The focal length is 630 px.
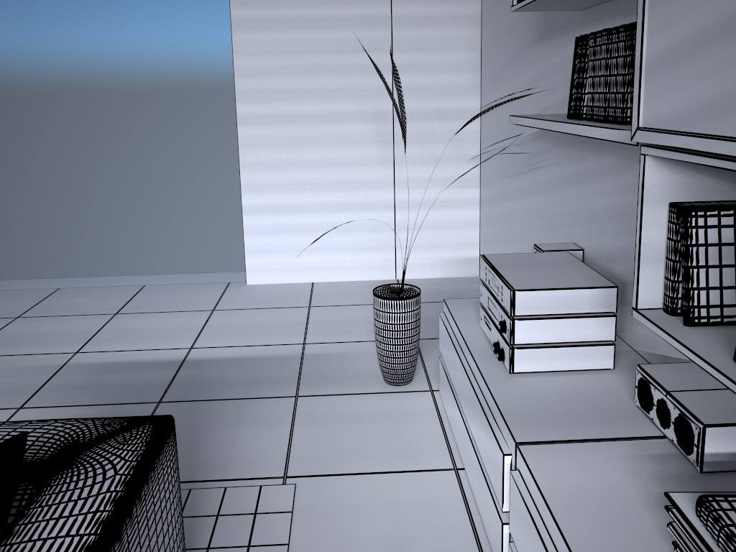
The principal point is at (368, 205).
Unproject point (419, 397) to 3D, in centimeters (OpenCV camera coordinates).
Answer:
(23, 84, 278)

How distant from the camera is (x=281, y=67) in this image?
4253 millimetres

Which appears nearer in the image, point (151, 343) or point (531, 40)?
point (531, 40)

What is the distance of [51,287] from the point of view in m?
4.57

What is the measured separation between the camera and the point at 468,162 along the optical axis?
442 cm

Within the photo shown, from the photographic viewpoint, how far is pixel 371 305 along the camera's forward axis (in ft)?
13.1

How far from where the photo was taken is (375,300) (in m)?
2.82

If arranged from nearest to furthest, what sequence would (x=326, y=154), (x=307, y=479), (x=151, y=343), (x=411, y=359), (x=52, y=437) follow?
1. (x=52, y=437)
2. (x=307, y=479)
3. (x=411, y=359)
4. (x=151, y=343)
5. (x=326, y=154)

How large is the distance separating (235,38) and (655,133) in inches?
133

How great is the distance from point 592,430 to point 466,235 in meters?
2.90

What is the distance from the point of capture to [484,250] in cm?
438

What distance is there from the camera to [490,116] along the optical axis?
4083 millimetres

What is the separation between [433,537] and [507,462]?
471 millimetres

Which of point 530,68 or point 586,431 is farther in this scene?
point 530,68

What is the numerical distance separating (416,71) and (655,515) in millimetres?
3377

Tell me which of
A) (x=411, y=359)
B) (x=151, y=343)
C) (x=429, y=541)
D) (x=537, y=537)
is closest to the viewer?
(x=537, y=537)

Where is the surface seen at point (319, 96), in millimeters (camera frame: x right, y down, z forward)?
(-329, -738, 4296)

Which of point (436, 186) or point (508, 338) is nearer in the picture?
point (508, 338)

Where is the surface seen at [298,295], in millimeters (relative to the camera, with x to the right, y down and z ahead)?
(-463, 602, 4229)

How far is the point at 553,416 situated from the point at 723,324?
53cm

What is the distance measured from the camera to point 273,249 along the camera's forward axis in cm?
446

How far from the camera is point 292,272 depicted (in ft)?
14.8

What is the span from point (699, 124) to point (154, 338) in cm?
310
